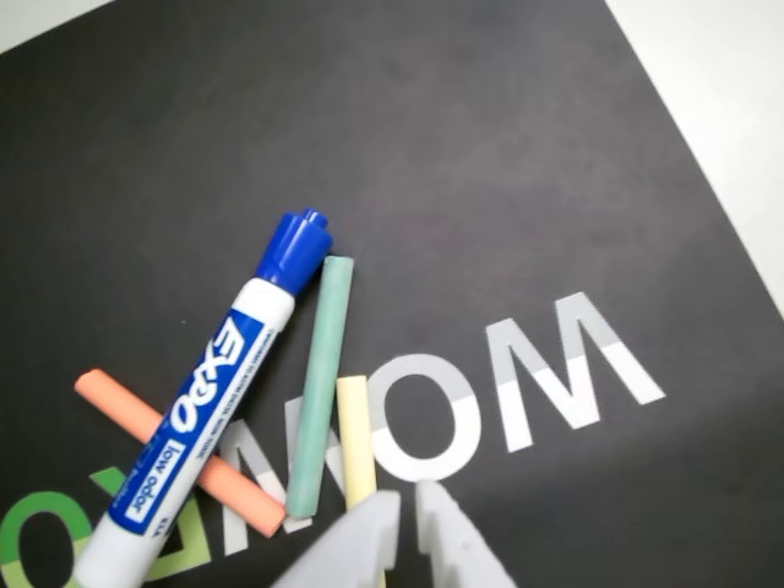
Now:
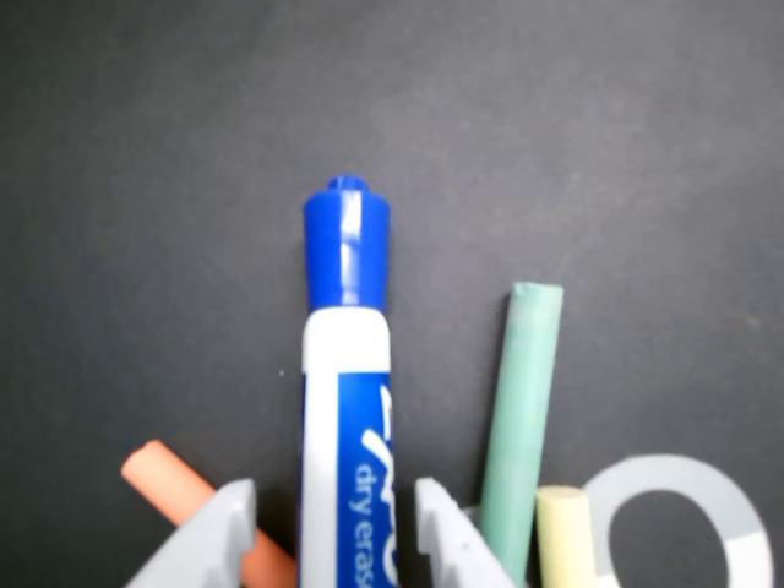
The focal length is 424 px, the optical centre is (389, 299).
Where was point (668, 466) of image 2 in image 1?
[418, 360]
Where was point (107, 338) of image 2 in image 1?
[63, 305]
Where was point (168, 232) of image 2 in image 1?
[107, 232]
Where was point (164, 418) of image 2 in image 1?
[104, 355]
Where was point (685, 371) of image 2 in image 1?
[427, 305]
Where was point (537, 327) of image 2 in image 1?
[334, 279]
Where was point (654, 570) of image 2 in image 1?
[412, 423]
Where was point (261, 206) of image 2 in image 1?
[171, 213]
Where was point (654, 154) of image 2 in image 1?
[412, 179]
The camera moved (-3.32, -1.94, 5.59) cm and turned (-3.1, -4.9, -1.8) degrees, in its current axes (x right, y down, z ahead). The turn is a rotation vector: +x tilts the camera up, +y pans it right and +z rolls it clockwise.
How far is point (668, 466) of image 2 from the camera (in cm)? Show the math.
Match in image 1: (418, 360)
Lens distortion: small
With the camera's turn undone = (418, 360) rotated by (3.1, 4.9, 1.8) degrees = (453, 339)
Shift in x = 453 - 668 = -215 px
Pixels from centre = 453 - 389 = 64 px
Depth = (focal length * move right - pixels from centre * move ahead) / shift = (424 * (-3.32) - 64 * 5.59) / (-215) = (-1407.68 - 357.76) / (-215) = -1765.44 / (-215) = 8.2 cm
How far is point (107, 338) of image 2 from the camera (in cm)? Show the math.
Match in image 1: (63, 305)
Lens distortion: small
With the camera's turn undone = (63, 305) rotated by (3.1, 4.9, 1.8) degrees = (117, 273)
Shift in y = 273 - 338 = -65 px
Pixels from centre = 273 - 299 = -26 px
Depth = (focal length * move down - pixels from centre * move ahead) / shift = (424 * (-1.94) - (-26) * 5.59) / (-65) = (-822.56 - (-145.34)) / (-65) = -677.22 / (-65) = 10.4 cm
